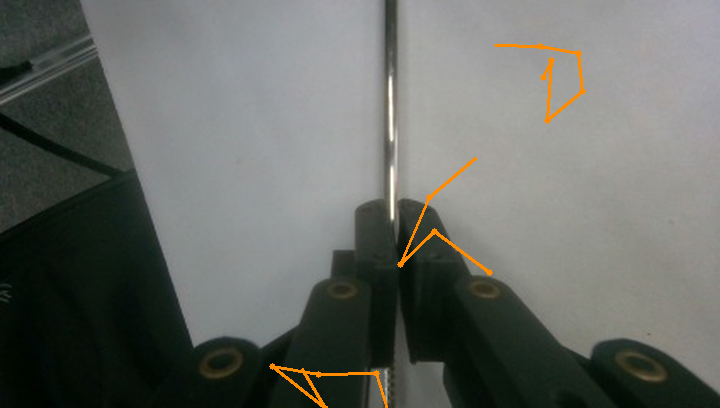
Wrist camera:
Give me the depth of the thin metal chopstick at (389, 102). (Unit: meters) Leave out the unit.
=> 0.131
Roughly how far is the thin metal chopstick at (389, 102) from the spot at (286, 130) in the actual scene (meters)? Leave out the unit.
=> 0.038
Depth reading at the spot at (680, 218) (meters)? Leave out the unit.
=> 0.109
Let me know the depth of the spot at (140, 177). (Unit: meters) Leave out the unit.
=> 0.132
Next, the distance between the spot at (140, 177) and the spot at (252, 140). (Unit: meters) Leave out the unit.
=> 0.043
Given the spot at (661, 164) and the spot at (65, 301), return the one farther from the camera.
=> spot at (65, 301)
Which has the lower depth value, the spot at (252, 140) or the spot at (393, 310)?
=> spot at (393, 310)
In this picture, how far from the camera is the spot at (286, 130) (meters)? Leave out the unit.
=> 0.131
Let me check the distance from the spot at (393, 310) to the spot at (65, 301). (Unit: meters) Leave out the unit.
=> 0.193
